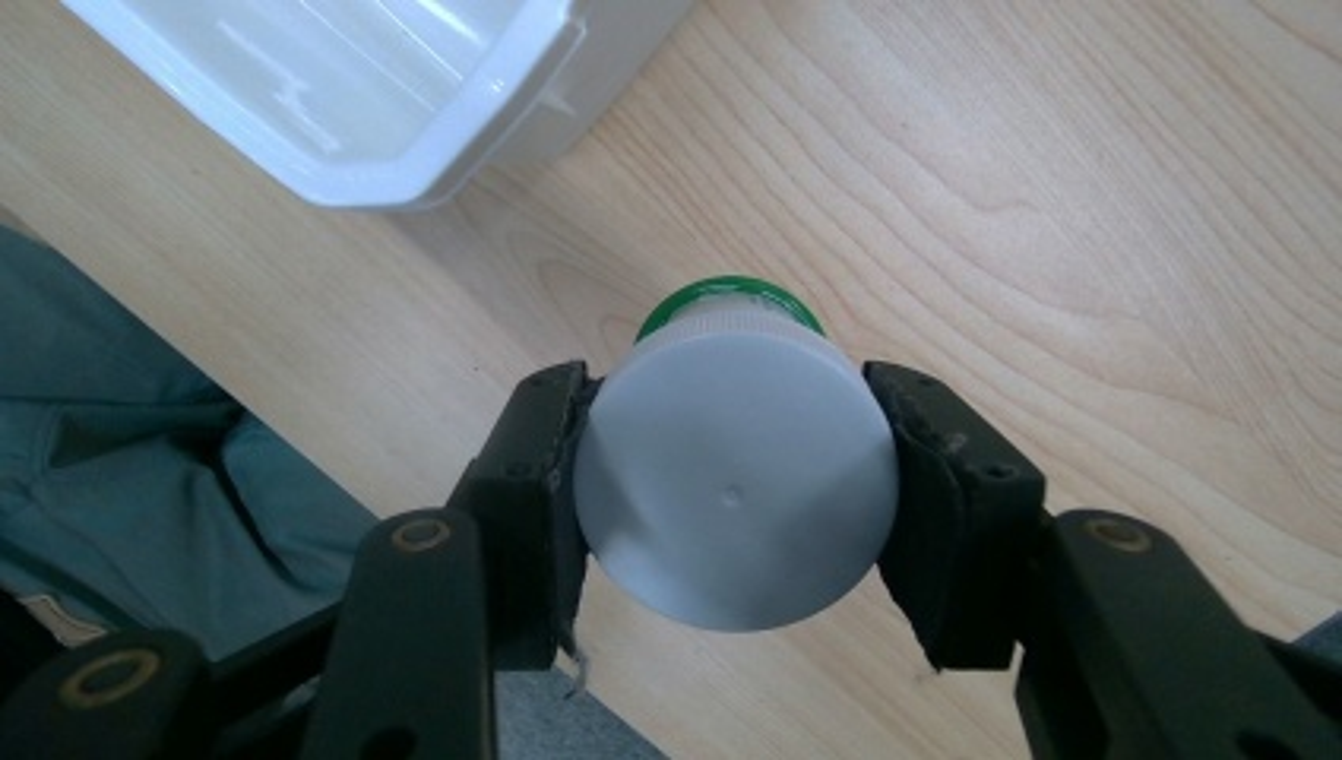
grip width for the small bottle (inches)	1.6
